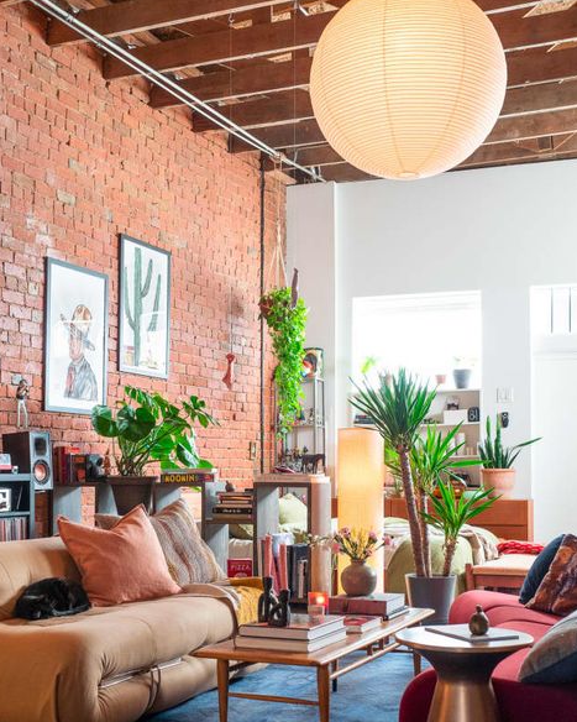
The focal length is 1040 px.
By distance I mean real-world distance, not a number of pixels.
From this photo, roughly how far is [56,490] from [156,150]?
3.11 m

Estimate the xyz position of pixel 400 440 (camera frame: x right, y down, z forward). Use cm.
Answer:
(68, 48, 632)

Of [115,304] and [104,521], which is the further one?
[115,304]

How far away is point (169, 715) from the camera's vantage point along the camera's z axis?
14.4ft

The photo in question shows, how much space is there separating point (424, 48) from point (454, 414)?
6832mm

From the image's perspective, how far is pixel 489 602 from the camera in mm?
5076

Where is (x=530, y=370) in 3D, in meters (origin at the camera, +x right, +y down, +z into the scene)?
(2.28, 0.09, 9.88)

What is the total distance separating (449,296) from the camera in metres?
10.3

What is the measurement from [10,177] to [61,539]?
9.25 ft

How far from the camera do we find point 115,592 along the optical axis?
478 cm

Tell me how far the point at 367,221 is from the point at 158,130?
2669 millimetres

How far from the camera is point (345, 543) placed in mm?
4732

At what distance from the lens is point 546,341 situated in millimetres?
10025

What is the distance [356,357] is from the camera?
1069cm

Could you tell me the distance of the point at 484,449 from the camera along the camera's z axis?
31.4 feet

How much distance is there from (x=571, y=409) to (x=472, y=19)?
6.74 m

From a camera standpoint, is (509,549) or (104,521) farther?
(509,549)

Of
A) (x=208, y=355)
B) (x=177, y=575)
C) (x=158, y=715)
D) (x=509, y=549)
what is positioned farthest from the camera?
(x=208, y=355)

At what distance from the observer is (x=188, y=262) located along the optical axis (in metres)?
8.98

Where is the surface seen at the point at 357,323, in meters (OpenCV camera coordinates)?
(0.71, -0.38, 10.78)

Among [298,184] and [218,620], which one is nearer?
[218,620]

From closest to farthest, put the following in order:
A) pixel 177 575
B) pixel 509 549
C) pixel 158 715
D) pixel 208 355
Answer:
pixel 158 715 → pixel 177 575 → pixel 509 549 → pixel 208 355

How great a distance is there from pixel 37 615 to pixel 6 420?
2.51 m
